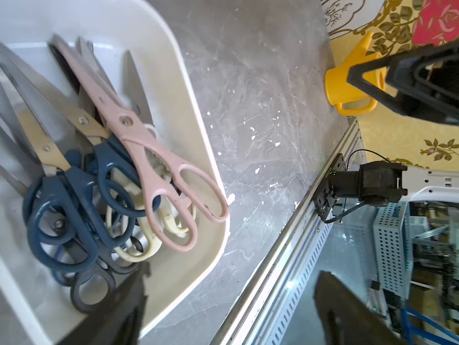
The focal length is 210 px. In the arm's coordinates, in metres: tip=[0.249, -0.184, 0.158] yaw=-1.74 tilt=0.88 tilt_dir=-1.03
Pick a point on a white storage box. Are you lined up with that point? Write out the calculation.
White storage box: at (20, 14)
Spot straight below the gripper: (136, 232)
Gap right in the image ≈ -0.079 m
Gap up in the image ≈ 0.154 m
Image right, in the arm's axes = (cos(yaw), sin(yaw)) = (cos(-1.74), sin(-1.74)) = (-0.168, -0.986)
Image up, in the arm's axes = (-sin(yaw), cos(yaw)) = (0.986, -0.168)
Move = gap right * image right + gap up * image up = -0.079 * (-0.168, -0.986) + 0.154 * (0.986, -0.168) = (0.165, 0.052) m
Target = tip + move = (0.249, -0.184) + (0.165, 0.052) = (0.414, -0.132) m
Length of the move = sqrt(0.165^2 + 0.052^2) = 0.173 m
Lined up (within 0.02 m)? 0.173 >= 0.02, so no
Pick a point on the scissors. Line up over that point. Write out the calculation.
Scissors: at (125, 123)
Spot straight below the gripper: (136, 232)
Gap right in the image ≈ -0.010 m
Gap up in the image ≈ 0.091 m
Image right, in the arm's axes = (cos(yaw), sin(yaw)) = (cos(-1.74), sin(-1.74)) = (-0.168, -0.986)
Image up, in the arm's axes = (-sin(yaw), cos(yaw)) = (0.986, -0.168)
Move = gap right * image right + gap up * image up = -0.010 * (-0.168, -0.986) + 0.091 * (0.986, -0.168) = (0.091, -0.005) m
Target = tip + move = (0.249, -0.184) + (0.091, -0.005) = (0.340, -0.189) m
Length of the move = sqrt(0.091^2 + (-0.005)^2) = 0.091 m
Lined up to begin with (within 0.02 m)? 0.091 >= 0.02, so no
